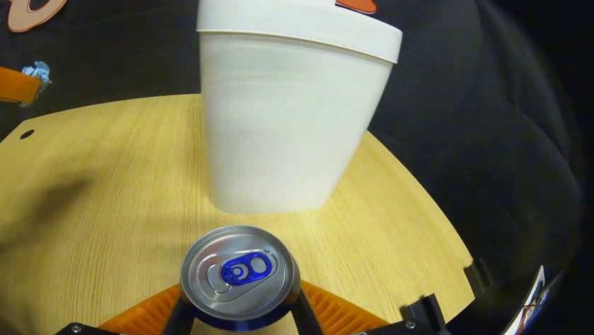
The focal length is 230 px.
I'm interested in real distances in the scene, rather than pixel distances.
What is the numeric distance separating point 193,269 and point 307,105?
0.575 ft

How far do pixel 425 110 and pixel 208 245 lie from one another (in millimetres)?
820

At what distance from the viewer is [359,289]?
0.231m

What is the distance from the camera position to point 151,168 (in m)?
0.307

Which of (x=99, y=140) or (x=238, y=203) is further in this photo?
(x=99, y=140)

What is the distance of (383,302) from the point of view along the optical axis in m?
0.220

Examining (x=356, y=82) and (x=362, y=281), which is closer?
(x=356, y=82)

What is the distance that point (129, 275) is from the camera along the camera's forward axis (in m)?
0.167

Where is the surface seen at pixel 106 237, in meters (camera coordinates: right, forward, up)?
(-0.225, 0.190, -0.094)

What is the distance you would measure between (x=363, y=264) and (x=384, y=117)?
636 mm

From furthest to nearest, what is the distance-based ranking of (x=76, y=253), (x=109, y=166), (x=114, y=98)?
(x=114, y=98)
(x=109, y=166)
(x=76, y=253)

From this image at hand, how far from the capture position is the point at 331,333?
7.7cm

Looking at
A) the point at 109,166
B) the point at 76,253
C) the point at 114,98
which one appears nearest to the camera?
the point at 76,253

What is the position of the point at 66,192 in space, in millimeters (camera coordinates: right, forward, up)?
(-347, 212, -33)

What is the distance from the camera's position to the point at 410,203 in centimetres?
38.9

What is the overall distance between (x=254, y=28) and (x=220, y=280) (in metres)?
0.190

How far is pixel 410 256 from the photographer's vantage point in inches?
11.32

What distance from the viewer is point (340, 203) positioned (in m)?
0.347

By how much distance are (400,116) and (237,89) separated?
2.328 feet

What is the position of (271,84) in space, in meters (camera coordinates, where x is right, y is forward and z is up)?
(-0.018, 0.179, 0.079)

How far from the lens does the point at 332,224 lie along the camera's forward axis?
308mm

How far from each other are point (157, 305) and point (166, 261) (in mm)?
135

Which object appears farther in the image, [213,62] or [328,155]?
[328,155]
